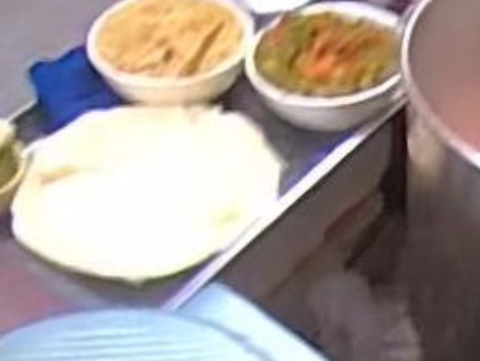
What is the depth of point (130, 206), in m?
1.23
